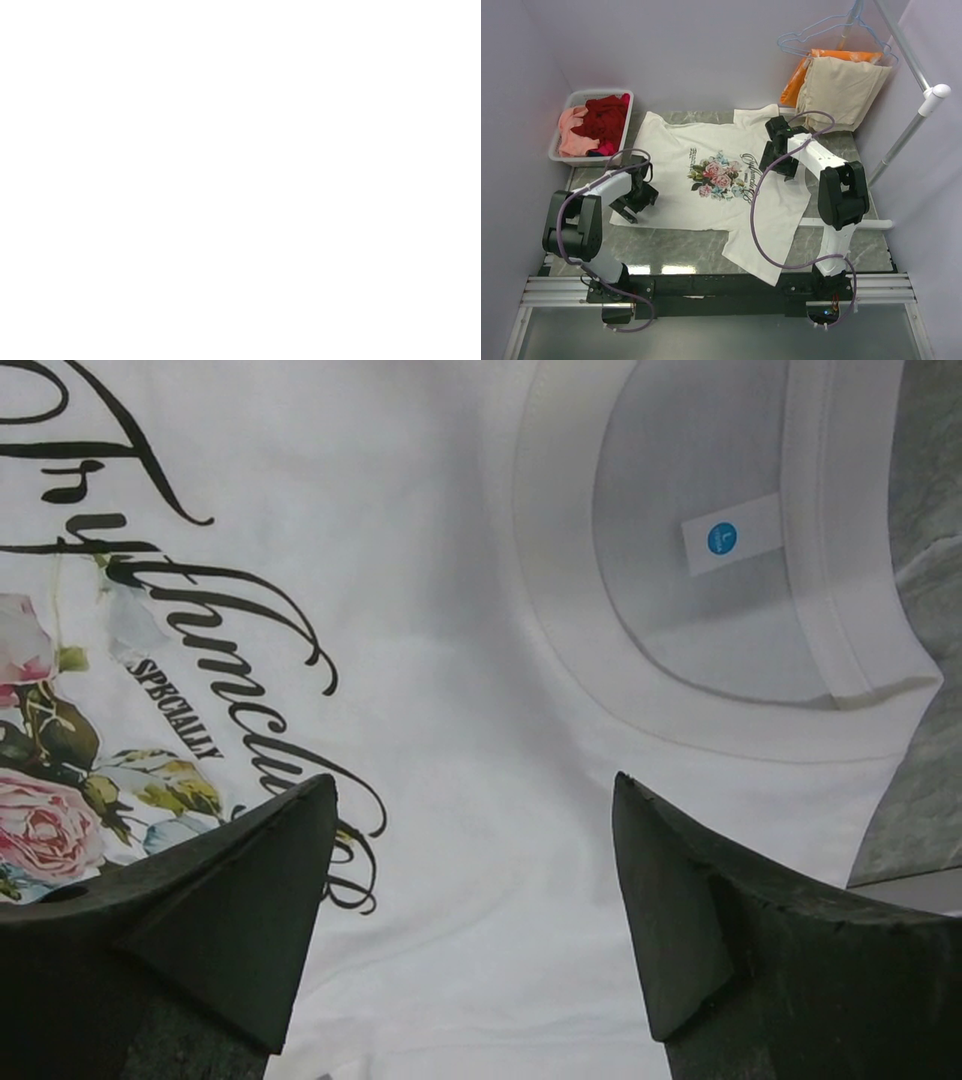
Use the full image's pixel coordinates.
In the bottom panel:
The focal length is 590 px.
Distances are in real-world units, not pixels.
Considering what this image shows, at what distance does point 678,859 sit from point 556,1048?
0.27m

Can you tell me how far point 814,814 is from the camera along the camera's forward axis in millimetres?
221

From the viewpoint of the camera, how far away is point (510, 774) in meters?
0.21

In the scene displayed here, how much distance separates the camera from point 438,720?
203mm

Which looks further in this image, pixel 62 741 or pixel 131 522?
pixel 62 741

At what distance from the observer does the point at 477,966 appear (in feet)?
0.90

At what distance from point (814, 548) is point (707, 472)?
1.59 inches

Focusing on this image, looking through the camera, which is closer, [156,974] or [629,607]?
[156,974]

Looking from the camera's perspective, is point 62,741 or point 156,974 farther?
point 62,741

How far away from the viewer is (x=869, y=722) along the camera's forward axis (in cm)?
19.9

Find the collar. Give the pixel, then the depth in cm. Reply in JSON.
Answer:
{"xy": [676, 709], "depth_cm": 19.8}

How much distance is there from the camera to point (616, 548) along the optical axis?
17.0cm

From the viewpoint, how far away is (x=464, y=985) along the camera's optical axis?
28.4cm

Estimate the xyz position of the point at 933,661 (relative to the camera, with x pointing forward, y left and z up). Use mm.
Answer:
(188, -142, 18)

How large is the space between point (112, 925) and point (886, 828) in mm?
254

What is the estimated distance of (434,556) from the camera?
17.3 centimetres

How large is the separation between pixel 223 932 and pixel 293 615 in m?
0.12

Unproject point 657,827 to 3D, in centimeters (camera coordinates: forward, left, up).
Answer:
(10.8, -3.0, -2.0)
